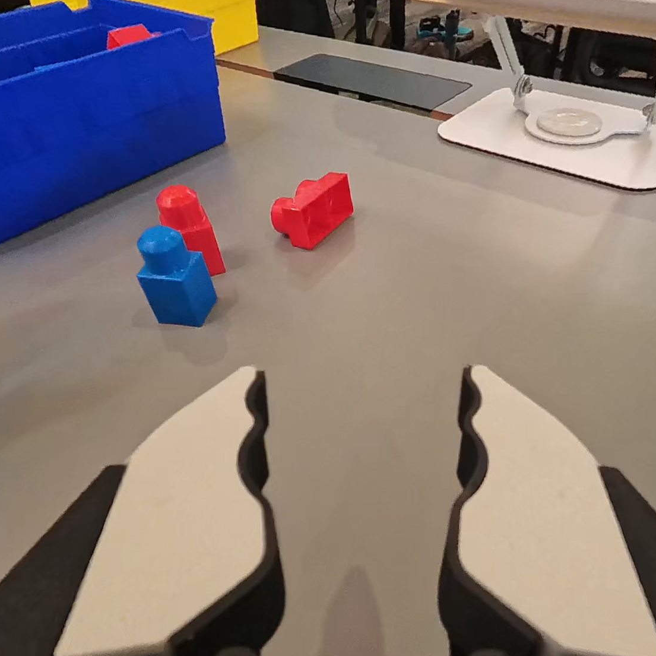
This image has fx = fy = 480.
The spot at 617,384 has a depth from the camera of 10.1 inches.
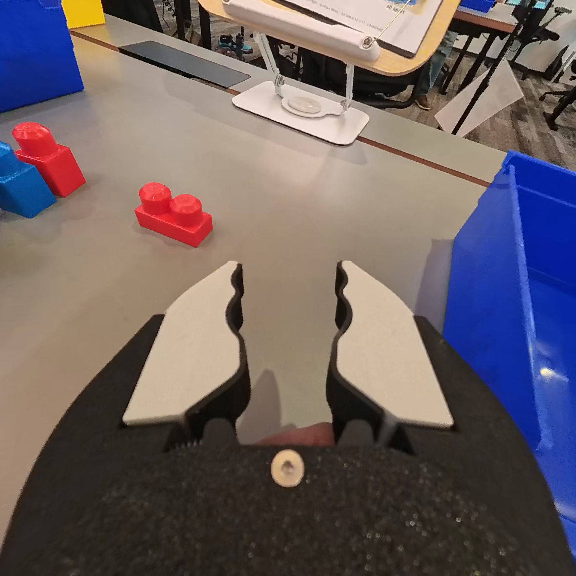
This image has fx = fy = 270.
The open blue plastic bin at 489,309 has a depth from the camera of 6.7 inches.
